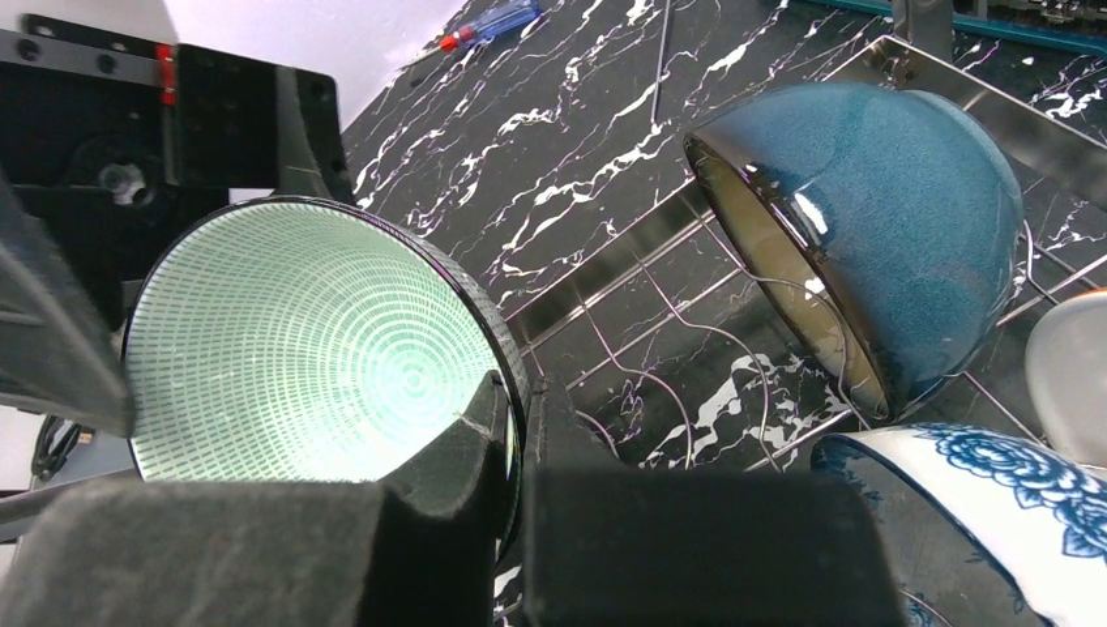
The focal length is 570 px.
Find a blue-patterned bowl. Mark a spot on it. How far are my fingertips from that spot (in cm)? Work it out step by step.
Where the fingertips would meet: at (524, 386), depth ≈ 14.9 cm
Blue-patterned bowl: at (859, 183), depth ≈ 14.8 cm
Ahead = object depth − fingertip depth = 14.8 − 14.9 = -0.1 cm
Right of the fingertips ≈ 8.8 cm
Down from the fingertips ≈ -5.3 cm
Straight-line distance = √(ahead² + right² + down²) = √((-0.1)² + 8.8² + (-5.3)²) = 10.3 cm
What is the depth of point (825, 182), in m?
0.150
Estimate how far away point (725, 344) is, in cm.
30.8
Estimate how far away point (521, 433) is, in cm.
12.2
